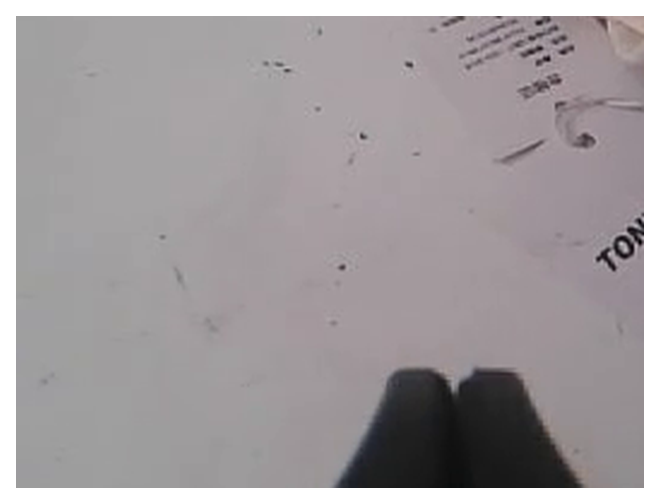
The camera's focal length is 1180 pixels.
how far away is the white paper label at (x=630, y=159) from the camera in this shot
Roughly 25.9 centimetres.
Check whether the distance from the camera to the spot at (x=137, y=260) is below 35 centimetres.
Yes.
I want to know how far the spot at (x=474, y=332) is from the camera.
Roughly 23.7 centimetres.
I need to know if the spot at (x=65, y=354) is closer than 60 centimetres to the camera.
Yes.
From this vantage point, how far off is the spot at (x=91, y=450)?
Roughly 23.3 centimetres.
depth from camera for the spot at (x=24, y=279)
Roughly 26.2 centimetres.
